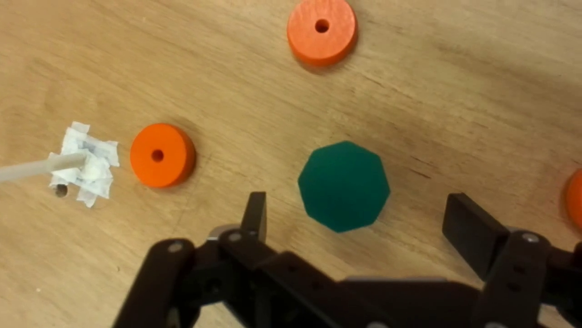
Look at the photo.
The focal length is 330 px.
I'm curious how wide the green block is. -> roughly 37 mm
